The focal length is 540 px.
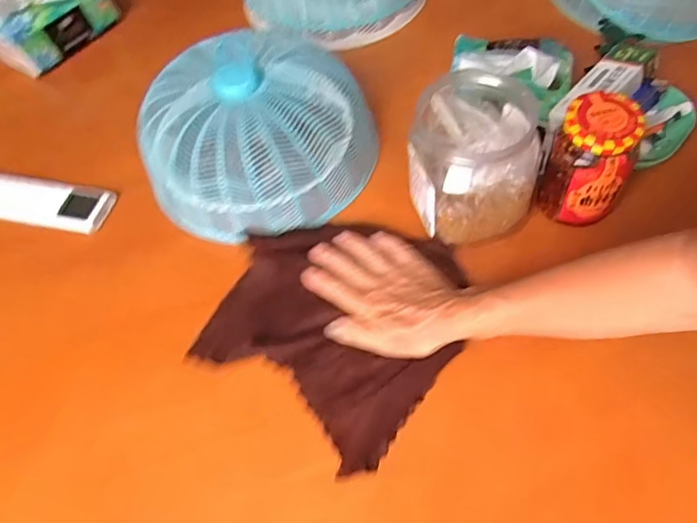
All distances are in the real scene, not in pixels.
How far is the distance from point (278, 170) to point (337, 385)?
19.9cm

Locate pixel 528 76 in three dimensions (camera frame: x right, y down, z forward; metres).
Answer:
(0.190, -0.194, 0.542)

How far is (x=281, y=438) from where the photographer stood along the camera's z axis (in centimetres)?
44.9

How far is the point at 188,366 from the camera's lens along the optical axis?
49.3 cm

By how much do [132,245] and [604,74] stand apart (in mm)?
511

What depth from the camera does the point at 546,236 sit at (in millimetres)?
530

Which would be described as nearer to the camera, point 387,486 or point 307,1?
point 387,486

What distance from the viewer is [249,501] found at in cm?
43.2

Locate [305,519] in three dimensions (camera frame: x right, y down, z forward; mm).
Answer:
(-31, 197, 416)

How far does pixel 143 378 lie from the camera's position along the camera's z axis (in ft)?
1.620

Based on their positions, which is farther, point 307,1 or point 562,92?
point 307,1

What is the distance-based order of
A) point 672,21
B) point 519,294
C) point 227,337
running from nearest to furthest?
point 519,294 < point 227,337 < point 672,21

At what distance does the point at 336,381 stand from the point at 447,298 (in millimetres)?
118

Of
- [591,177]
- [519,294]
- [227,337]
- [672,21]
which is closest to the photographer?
[519,294]

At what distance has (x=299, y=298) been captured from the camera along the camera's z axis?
1.645 feet

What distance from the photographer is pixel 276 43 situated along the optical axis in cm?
53.2

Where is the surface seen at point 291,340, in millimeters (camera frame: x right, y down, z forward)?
(-47, 70, 485)

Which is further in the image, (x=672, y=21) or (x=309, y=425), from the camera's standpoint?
(x=672, y=21)

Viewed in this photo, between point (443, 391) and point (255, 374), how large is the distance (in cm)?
16.3

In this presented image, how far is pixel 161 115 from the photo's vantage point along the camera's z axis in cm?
54.3

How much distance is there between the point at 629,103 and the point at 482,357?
0.818 ft

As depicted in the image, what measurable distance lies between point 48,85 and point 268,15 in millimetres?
291

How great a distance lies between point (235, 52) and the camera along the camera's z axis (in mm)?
529
